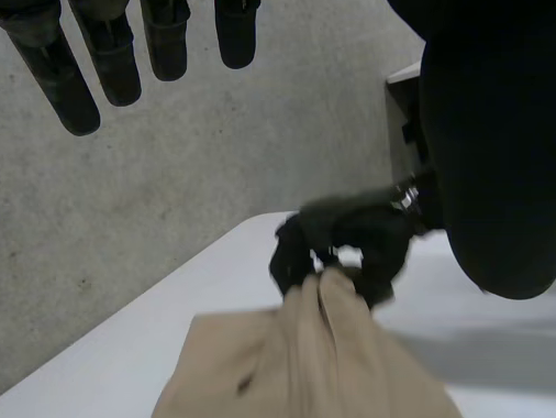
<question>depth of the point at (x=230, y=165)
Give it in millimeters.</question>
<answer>Around 984 mm</answer>
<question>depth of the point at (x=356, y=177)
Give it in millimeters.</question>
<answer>Around 1490 mm</answer>
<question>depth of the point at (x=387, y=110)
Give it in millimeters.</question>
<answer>Around 1744 mm</answer>
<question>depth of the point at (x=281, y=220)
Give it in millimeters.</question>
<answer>Around 913 mm</answer>
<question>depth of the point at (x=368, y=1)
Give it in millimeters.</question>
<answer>Around 1651 mm</answer>
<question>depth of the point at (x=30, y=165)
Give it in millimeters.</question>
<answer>Around 625 mm</answer>
